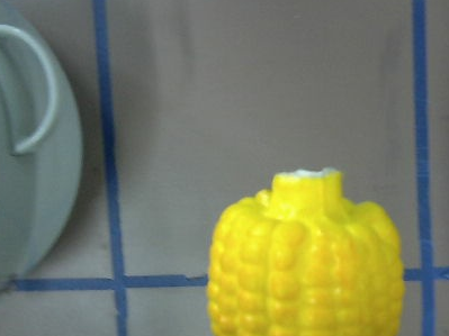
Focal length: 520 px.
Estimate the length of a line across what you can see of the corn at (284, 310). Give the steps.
Real span: about 4.6 cm
Edge pixels: (208, 310), (401, 310)
Span in pixels = 401 - 208 = 193 px
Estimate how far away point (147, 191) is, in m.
0.415
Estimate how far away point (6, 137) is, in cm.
28.8
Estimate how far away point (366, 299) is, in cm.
11.5
